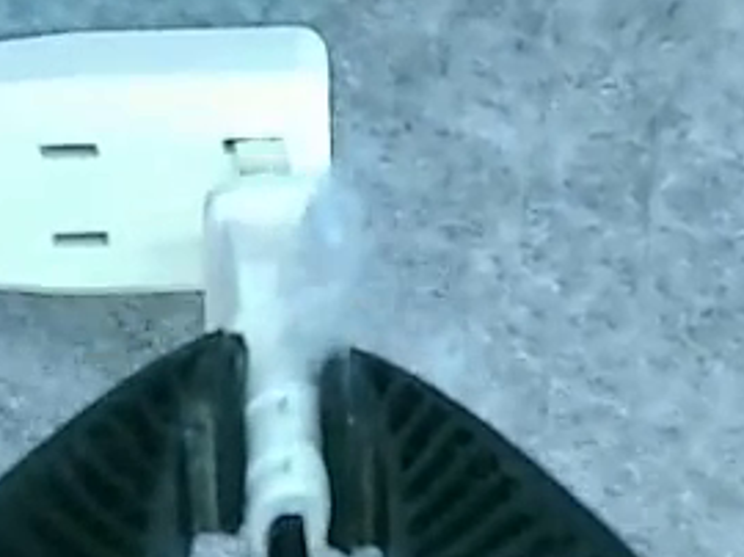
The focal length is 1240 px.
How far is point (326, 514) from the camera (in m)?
0.116
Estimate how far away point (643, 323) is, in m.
0.177
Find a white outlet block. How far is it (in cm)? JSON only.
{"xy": [117, 155], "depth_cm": 14.7}
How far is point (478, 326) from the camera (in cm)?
17.7
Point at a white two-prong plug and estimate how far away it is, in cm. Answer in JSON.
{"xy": [271, 279], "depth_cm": 13.2}
